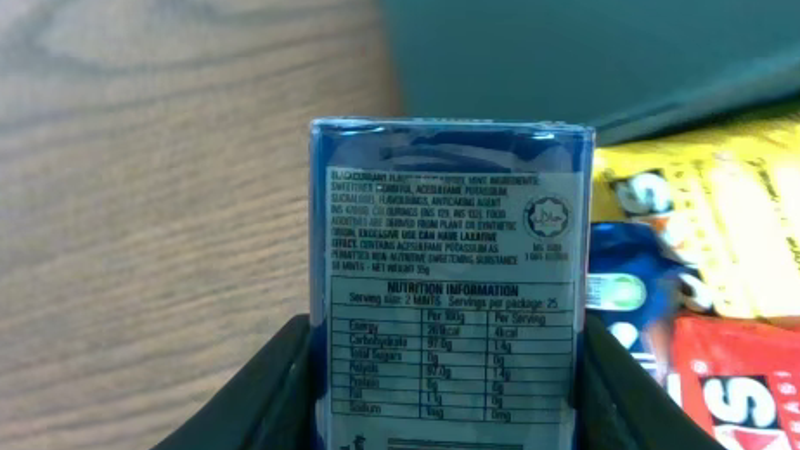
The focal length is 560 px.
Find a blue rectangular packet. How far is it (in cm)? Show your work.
Pixel: (452, 198)
Edges: (312, 288), (582, 288)
Size in the image = 582 − 312 = 270 px
Actual size ≈ 3.4 cm
Depth = focal length × actual size / size in the image = 560 × 3.4 / 270 = 7.1 cm
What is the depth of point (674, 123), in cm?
18.2
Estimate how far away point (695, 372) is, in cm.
17.4
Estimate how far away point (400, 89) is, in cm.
19.0
